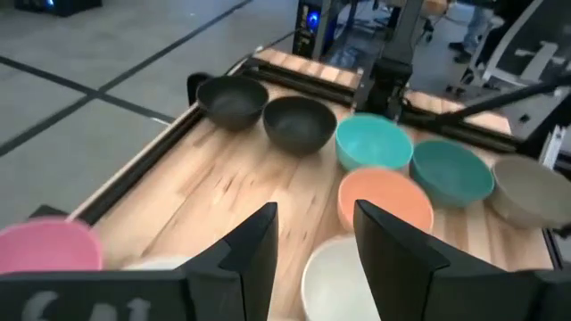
Operator: Relative to the orange bowl seen at [376, 184], is the camera's pointing error a rightward one?
Robot: No.
Operator: Looking at a transparency of this image from the side where it reads correctly, is the pink bowl seen at [46, 244] to the right or left?
Robot: Left.
